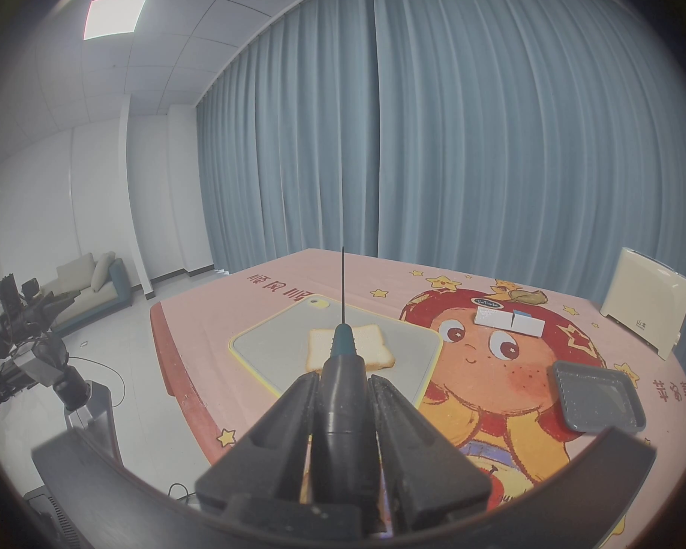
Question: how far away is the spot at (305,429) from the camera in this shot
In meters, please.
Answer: Roughly 0.057 m.

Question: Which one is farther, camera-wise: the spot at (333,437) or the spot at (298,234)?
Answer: The spot at (298,234).

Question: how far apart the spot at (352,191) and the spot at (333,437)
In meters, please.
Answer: Roughly 1.191 m.

